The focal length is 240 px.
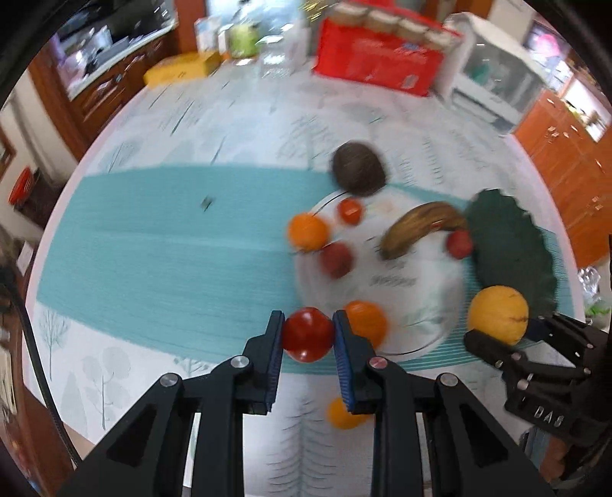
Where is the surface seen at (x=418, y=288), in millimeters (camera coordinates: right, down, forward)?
(120, 31, 226)

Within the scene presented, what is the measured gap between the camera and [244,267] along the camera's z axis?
0.218 meters

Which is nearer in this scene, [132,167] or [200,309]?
[200,309]

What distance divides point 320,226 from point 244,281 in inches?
3.37

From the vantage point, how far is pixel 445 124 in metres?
0.378

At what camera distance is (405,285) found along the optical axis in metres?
0.226

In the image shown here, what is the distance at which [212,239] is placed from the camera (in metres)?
0.227

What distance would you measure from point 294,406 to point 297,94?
46.5cm

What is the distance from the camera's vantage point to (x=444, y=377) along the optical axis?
61 millimetres

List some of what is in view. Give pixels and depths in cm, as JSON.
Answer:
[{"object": "table", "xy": [152, 244], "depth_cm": 21.8}, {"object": "cherry tomato", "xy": [308, 335], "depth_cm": 11.3}]

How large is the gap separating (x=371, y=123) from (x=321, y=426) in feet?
1.370

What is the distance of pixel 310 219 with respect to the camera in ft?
0.668

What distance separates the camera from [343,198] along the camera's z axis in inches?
10.30

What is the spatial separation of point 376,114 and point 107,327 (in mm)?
506

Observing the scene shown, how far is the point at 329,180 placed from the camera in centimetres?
27.0

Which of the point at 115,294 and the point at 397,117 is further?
the point at 397,117

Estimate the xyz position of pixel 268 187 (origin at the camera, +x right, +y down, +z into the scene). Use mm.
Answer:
(-41, -81, 258)
